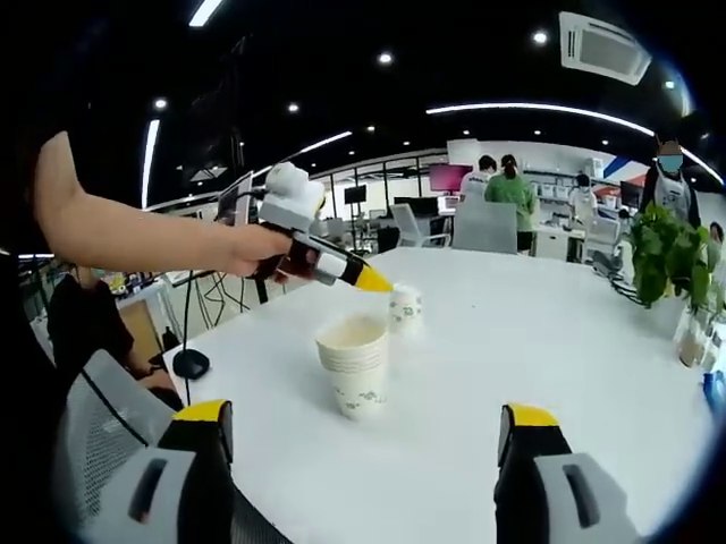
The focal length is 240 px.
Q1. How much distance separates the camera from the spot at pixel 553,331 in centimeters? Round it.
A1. 35 cm.

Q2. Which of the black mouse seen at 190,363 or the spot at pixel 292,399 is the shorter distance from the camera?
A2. The spot at pixel 292,399.

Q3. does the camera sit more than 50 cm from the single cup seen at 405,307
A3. Nope.

